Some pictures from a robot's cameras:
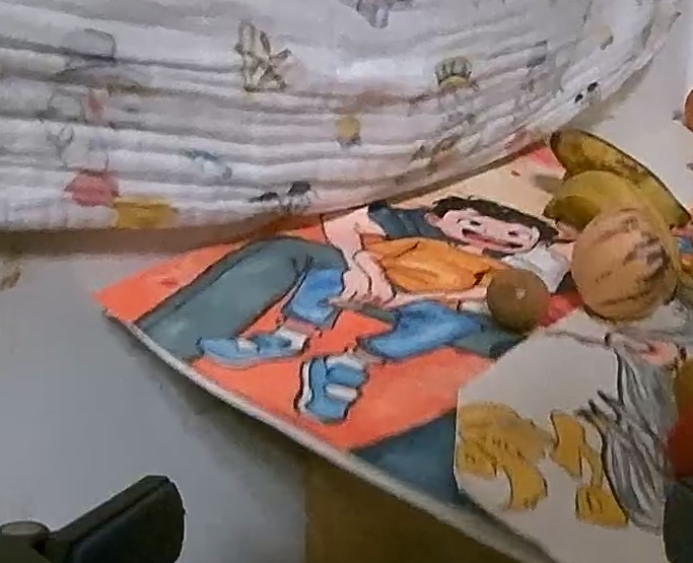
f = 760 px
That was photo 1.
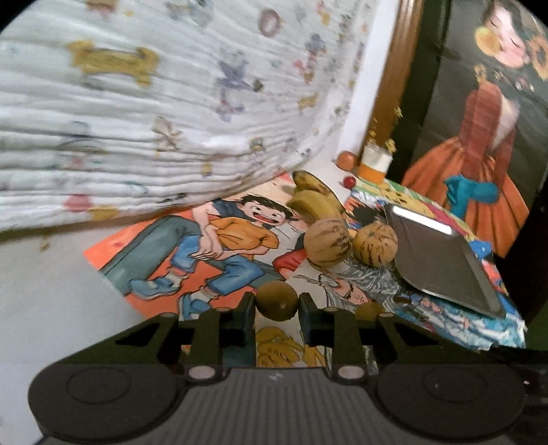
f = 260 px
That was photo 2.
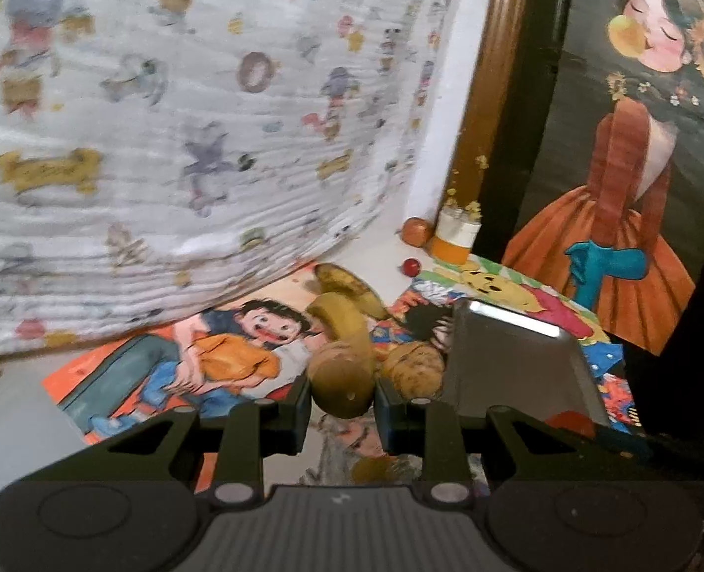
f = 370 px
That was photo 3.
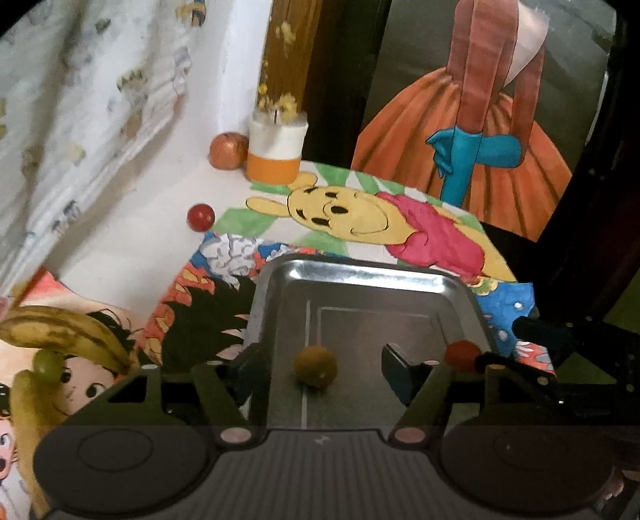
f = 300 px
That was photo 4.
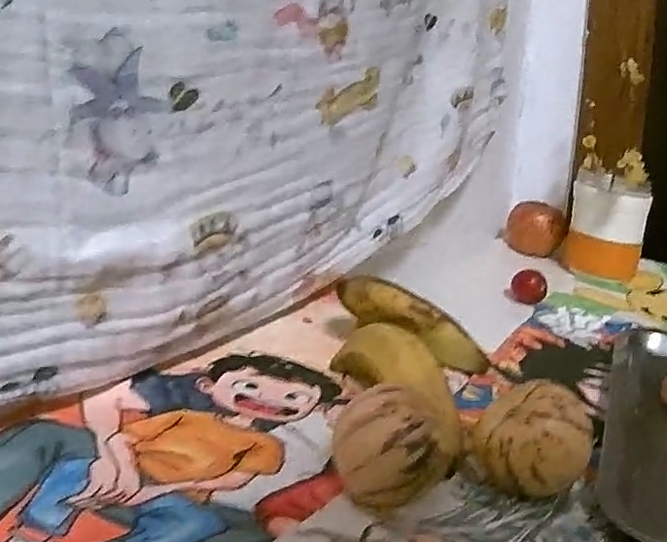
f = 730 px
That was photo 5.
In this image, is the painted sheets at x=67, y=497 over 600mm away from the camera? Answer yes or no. No.
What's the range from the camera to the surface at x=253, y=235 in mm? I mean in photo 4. 314mm.
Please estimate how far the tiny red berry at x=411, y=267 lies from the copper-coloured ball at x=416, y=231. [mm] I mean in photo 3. 182mm.
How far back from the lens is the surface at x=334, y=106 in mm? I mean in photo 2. 488mm.
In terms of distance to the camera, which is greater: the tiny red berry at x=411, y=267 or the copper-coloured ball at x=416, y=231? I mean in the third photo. The copper-coloured ball.
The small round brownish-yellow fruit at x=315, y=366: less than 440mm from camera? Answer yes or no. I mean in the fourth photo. Yes.
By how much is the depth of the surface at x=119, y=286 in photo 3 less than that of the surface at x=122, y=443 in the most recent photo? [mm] 93mm.
